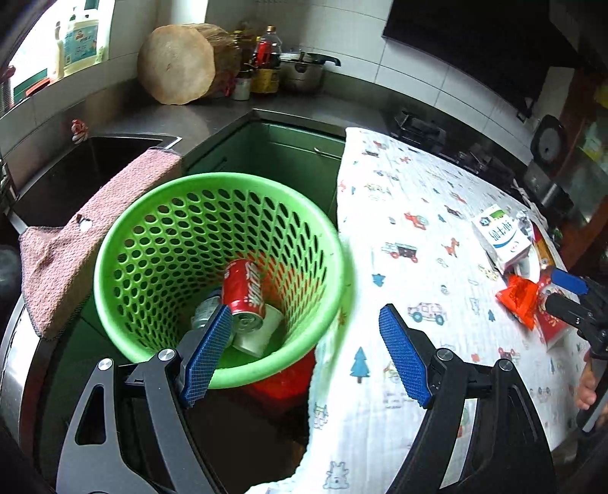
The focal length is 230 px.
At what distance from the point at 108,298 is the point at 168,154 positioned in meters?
0.311

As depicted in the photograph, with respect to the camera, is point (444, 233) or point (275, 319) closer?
point (444, 233)

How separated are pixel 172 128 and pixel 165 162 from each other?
0.197 meters

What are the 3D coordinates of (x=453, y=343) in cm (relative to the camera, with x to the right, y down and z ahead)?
(16.1, 10.8, 20.4)

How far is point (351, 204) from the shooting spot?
0.356 meters

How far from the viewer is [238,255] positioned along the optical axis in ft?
1.298

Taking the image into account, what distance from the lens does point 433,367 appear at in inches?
2.58

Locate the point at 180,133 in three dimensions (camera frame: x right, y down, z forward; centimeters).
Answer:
(-29.1, -25.8, 44.1)

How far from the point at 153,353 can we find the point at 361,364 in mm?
178

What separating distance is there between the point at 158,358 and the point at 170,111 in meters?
0.754

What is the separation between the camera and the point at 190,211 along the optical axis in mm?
310

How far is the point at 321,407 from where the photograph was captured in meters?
0.160

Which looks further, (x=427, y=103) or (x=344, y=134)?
(x=427, y=103)

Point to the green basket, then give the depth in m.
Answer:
[125, 236], 0.220 m

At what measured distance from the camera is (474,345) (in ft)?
0.668

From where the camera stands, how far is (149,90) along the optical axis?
559 mm

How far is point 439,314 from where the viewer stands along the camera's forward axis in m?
0.228

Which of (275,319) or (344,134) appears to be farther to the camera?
(344,134)
